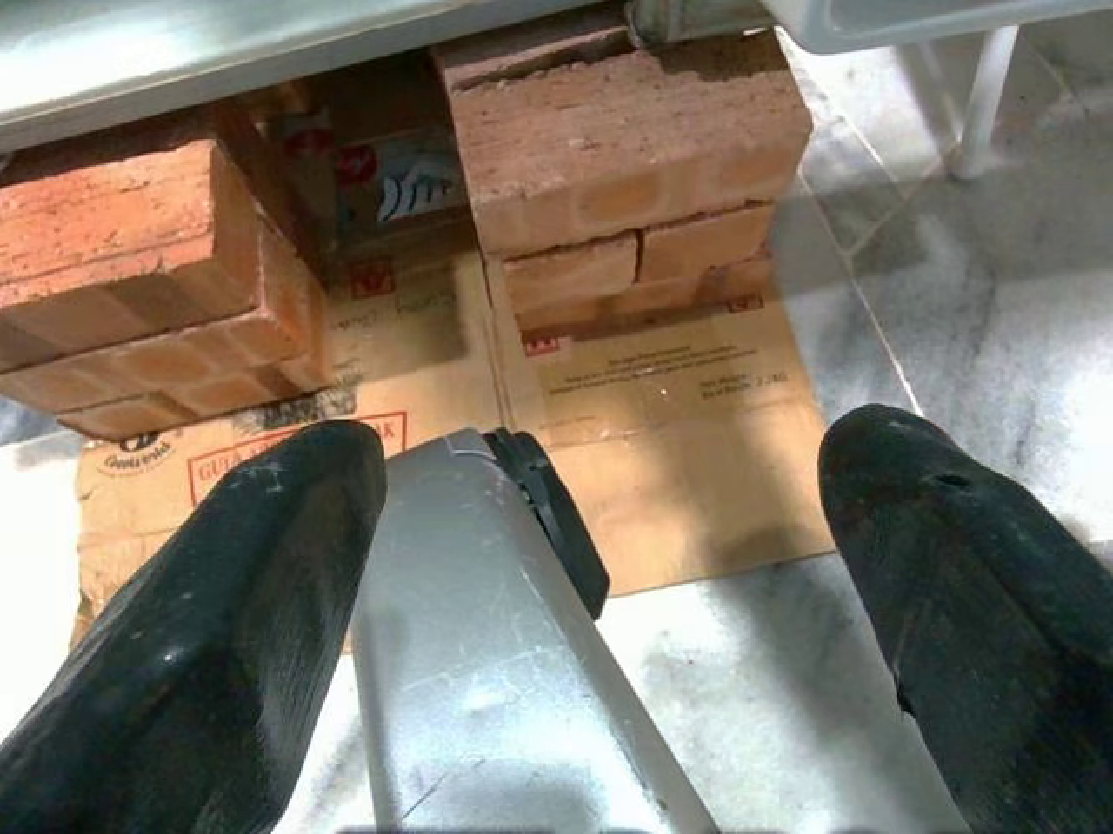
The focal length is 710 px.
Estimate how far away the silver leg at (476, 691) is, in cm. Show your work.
Real span ~ 5.3 cm
Edge pixels: (366, 756), (591, 624)
Span in the image = sqrt((591 - 366)**2 + (756 - 624)**2) = 261 px
Depth = focal length * real span / span in the image = 710 * 5.3 / 261 = 14.4 cm
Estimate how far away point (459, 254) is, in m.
0.634
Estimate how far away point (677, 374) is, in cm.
57.8
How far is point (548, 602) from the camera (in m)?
0.159
